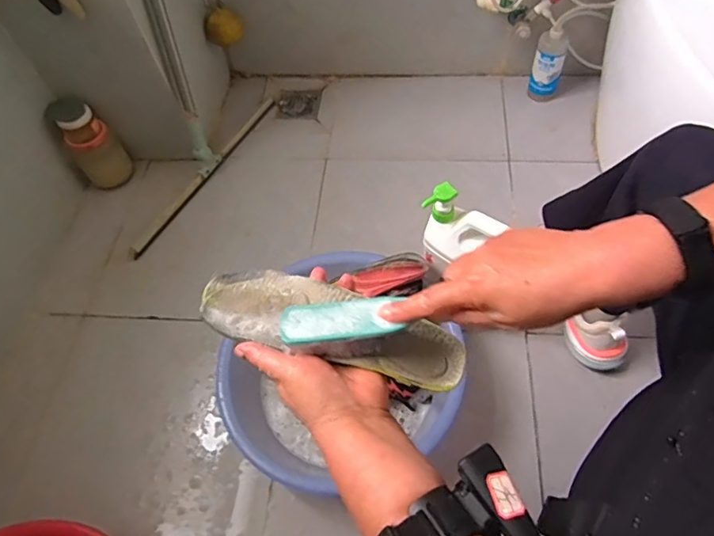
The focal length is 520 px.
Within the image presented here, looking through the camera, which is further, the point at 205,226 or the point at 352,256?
the point at 205,226

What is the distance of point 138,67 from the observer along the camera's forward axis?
0.959 m

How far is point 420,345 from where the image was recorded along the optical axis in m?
0.451

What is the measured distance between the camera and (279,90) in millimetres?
1270

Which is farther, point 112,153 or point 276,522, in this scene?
point 112,153

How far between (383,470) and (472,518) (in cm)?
6.4

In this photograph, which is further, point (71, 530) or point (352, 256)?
point (352, 256)

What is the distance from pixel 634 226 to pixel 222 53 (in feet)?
3.616

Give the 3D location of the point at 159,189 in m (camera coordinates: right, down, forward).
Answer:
(-0.418, -0.170, 1.121)

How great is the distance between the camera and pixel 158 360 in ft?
3.120

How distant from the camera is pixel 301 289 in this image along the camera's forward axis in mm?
476

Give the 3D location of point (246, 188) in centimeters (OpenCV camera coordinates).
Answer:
(-23.2, -17.1, 110.8)

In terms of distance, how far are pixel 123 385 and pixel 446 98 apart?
874 millimetres

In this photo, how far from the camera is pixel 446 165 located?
42.64 inches

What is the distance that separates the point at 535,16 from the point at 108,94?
0.885 m

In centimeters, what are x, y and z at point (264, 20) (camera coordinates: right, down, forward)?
(-20.9, -56.7, 116.2)

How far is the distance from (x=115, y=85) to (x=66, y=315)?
0.438 meters

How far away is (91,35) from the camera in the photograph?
898mm

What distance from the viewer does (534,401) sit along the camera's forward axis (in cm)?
82.4

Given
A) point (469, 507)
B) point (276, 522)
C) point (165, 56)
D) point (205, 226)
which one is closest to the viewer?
point (469, 507)

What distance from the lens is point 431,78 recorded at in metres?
1.209

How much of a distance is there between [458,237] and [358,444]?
44.5 centimetres

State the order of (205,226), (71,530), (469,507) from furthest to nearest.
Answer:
(205,226) > (71,530) > (469,507)
